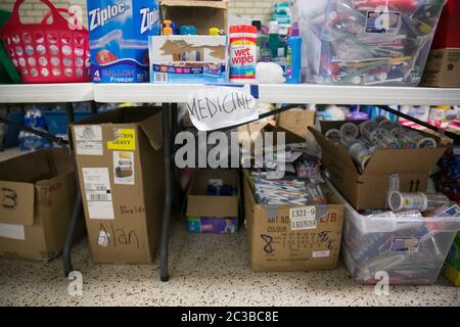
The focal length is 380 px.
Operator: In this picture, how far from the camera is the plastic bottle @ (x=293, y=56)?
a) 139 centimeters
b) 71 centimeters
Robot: a)
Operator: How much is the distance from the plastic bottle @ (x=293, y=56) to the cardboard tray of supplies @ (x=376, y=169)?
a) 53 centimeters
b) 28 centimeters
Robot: a)
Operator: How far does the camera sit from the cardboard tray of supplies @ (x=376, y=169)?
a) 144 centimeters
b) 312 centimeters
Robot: a)
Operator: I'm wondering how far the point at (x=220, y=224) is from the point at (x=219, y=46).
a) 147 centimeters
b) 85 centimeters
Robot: b)
